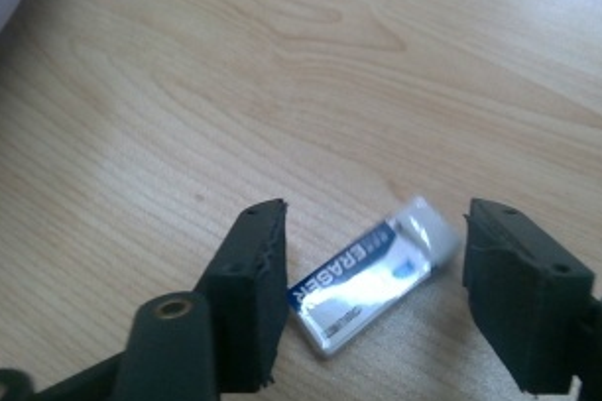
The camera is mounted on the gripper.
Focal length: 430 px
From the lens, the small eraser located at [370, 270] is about 0.101 meters away.
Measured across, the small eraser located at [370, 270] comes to 0.017 meters.
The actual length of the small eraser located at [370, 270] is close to 0.044 meters.
